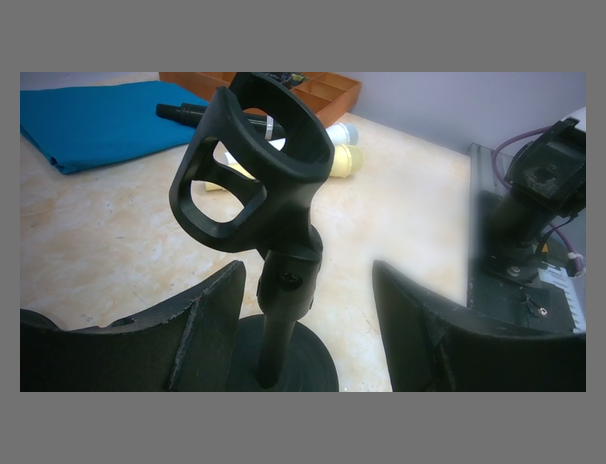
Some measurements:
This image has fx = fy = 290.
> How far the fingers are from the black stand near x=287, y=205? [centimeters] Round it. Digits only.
7
